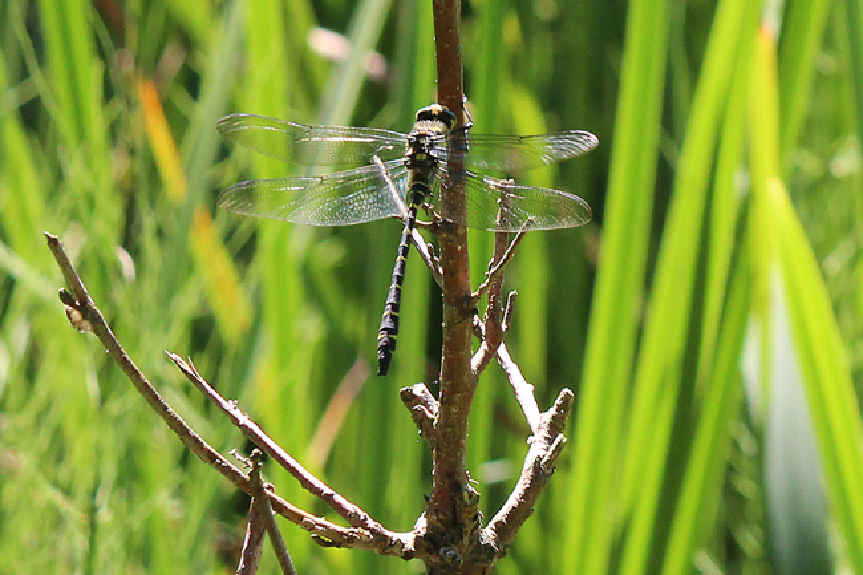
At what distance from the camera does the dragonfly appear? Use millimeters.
About 441 mm
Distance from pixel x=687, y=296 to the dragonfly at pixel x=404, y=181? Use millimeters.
About 118 mm
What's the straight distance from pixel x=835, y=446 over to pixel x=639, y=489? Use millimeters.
About 74 mm
